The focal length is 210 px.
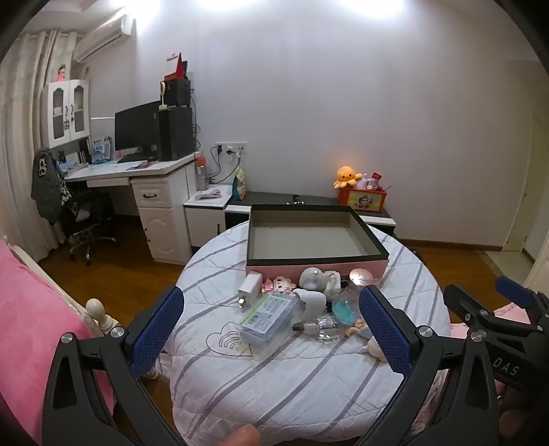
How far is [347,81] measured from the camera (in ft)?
3.87

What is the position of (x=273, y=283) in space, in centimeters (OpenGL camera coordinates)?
(0.8, -9.9, -35.3)

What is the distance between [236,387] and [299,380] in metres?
0.08

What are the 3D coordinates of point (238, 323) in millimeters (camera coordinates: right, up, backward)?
(-47, -148, -296)

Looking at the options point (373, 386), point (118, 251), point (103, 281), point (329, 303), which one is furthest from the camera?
point (118, 251)

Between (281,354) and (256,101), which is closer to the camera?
(281,354)

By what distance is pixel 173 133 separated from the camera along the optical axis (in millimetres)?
1191

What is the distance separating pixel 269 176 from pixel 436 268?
165.7cm

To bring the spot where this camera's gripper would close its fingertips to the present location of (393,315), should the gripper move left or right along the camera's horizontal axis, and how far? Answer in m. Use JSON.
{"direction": "right", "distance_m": 0.055}

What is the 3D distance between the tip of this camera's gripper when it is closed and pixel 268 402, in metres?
0.18

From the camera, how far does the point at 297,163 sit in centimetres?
151.4

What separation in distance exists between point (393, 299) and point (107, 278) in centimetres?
171.1

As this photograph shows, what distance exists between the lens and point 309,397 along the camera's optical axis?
19.2 cm

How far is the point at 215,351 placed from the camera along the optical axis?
0.817 feet

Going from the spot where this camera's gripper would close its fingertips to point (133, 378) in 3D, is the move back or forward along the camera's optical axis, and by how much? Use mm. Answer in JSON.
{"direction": "back", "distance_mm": 88}

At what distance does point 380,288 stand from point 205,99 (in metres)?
1.62

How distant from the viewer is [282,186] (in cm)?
160.9

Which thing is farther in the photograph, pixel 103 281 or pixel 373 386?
pixel 103 281

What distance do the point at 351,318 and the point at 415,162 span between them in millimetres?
1658

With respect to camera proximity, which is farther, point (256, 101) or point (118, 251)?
point (118, 251)

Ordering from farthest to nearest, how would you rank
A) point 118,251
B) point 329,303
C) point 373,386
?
point 118,251, point 329,303, point 373,386

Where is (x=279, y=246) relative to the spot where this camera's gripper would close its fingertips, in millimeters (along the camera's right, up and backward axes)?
(24, -12, -348)

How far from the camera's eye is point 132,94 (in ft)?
4.36

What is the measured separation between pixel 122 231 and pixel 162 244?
85.5cm

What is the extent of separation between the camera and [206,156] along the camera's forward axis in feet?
5.06

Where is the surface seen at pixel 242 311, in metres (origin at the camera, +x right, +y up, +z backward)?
(-0.043, -0.137, -0.317)

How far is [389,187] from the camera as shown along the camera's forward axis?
1.50 metres
